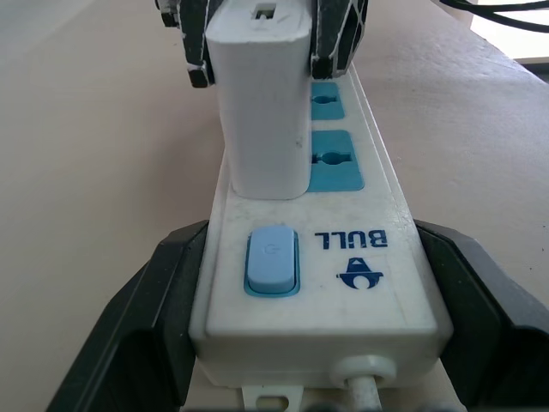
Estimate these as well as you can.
Could you tell me the width of the small blue switch at <271, 275>?
Answer:
I'd put it at 11 millimeters.
How far does the camera sit from the small blue switch at <271, 275>?
Answer:
The small blue switch at <271, 275> sits about 77 millimeters away.
